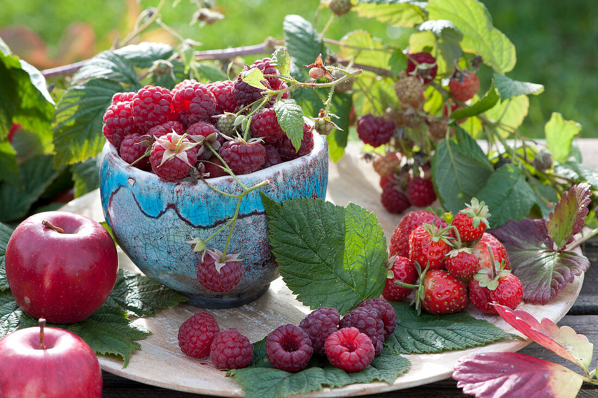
Actual length of the blue glazed pottery bowl at (x=200, y=215), please. (in mm)
107 mm
How wide does the red apple at (x=61, y=266) measure in mm?
56 mm
What is the distance between the camera and the blue glazed pottery bowl at (x=200, y=215) in mm?
460 mm
What's the distance from my viewpoint to the red apple at (x=61, y=266) in mm?
464 mm
